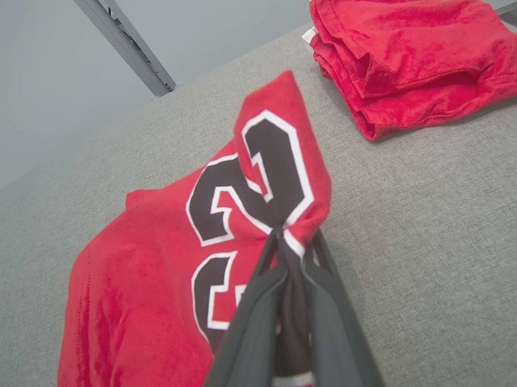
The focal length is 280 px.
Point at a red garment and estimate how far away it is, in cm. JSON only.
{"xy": [419, 54], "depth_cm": 21.1}
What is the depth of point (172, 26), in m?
0.622
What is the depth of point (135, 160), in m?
0.318
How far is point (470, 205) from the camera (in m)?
0.177
